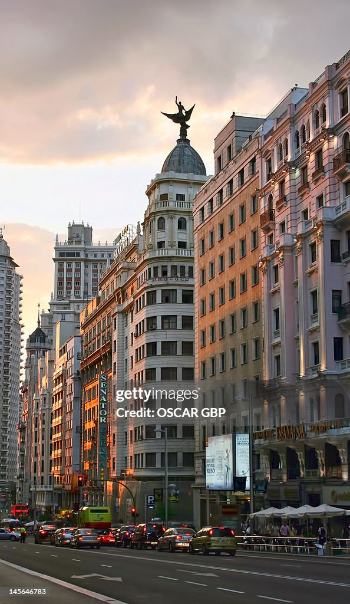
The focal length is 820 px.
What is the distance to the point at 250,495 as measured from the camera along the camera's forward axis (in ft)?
178

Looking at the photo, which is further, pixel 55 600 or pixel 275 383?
pixel 275 383

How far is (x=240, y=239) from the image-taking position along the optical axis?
66.4 meters

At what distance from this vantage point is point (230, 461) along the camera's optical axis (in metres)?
60.6

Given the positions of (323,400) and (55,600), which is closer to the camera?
(55,600)

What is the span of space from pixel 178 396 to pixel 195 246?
1428 cm

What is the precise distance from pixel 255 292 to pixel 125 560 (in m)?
30.5

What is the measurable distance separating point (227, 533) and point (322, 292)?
17285 mm

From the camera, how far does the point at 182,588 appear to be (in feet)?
68.8

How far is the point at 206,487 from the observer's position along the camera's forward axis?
207 feet

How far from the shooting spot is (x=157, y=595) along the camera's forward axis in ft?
64.3

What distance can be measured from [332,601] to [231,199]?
2103 inches

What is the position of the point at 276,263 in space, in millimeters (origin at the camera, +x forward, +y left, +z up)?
(58625, -7210, 2754)

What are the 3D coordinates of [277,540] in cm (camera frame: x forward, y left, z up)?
(4747, -591, -1373)

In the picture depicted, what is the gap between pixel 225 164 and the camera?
7150 centimetres

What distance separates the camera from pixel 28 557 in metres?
40.3

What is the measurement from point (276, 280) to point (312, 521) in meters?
17.3

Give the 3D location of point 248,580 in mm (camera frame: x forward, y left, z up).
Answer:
(22891, -2044, -7740)

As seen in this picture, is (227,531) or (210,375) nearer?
(227,531)

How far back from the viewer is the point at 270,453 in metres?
58.2

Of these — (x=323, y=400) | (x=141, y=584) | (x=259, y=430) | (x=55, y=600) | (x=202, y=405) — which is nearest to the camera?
(x=55, y=600)

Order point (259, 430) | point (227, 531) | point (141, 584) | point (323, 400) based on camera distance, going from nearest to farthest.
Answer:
point (141, 584) < point (227, 531) < point (323, 400) < point (259, 430)

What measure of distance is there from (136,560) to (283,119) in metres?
35.5
